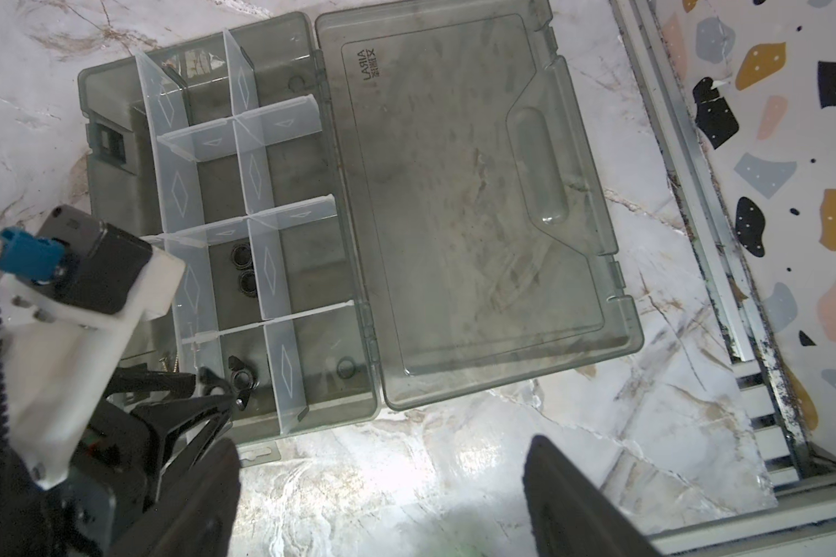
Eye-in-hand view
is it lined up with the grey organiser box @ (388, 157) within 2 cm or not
yes
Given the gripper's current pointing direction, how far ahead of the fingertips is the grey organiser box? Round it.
~26 cm
